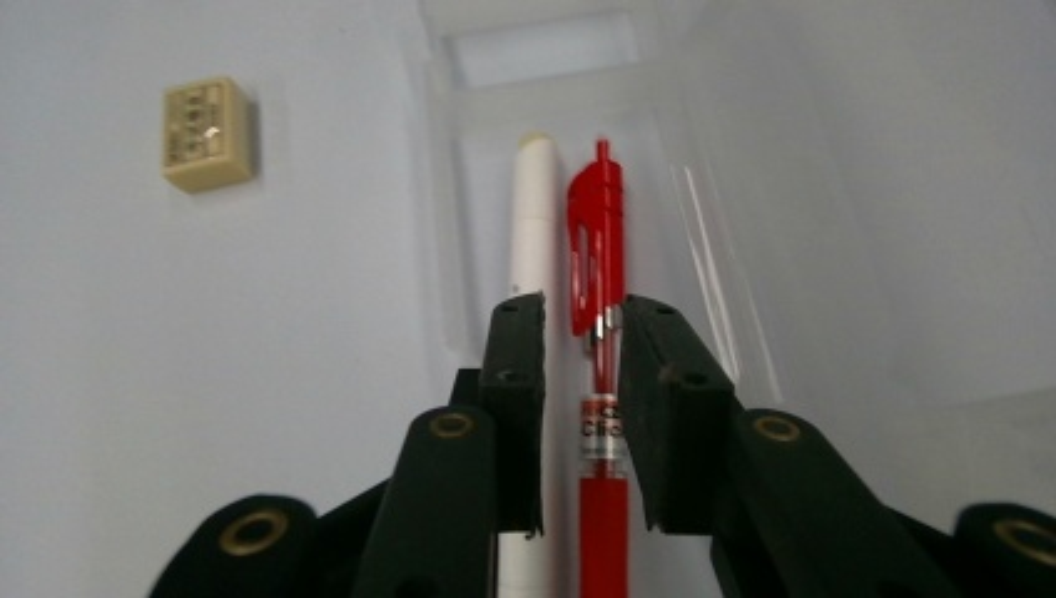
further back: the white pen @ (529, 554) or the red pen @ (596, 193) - the red pen
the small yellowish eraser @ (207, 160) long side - 3.5 centimeters
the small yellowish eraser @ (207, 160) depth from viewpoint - 16.4 centimeters
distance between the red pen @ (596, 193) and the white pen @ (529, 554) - 9.0 centimeters
